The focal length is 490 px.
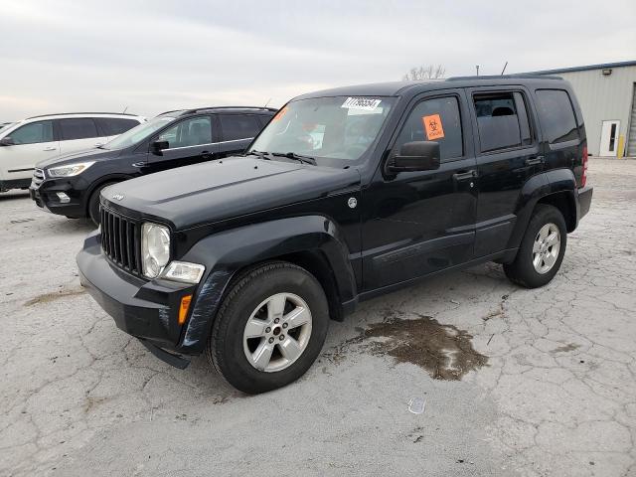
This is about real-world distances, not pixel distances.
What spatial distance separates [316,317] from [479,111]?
2.21m

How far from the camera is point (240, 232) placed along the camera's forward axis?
2.79 m

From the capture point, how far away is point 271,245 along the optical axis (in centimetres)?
282

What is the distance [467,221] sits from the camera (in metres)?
3.91

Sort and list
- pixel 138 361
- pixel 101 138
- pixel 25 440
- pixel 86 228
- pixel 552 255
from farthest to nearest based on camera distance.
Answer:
pixel 101 138 > pixel 86 228 > pixel 552 255 > pixel 138 361 > pixel 25 440

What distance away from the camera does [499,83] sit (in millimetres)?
4180

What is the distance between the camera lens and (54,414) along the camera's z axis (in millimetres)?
2863

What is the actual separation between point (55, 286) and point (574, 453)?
4.72m

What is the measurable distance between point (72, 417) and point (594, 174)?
15.7 metres

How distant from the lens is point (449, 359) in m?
3.40

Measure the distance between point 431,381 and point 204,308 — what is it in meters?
1.52

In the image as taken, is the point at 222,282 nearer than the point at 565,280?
Yes

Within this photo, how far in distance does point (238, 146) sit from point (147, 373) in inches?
204

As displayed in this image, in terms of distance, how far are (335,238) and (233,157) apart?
1.57 metres

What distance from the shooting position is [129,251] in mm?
2996

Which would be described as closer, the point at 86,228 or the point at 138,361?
the point at 138,361

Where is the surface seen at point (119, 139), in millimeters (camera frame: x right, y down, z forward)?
(-3216, -1604, 7949)

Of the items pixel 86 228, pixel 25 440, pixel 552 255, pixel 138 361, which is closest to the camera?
pixel 25 440

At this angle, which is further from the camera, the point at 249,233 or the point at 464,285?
the point at 464,285

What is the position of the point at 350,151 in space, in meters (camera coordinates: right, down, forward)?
(0.23, -0.62, 3.48)

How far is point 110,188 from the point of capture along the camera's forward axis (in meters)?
3.56

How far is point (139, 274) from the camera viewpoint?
9.58 feet

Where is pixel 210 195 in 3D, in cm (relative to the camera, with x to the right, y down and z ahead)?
(-64, -26, 293)
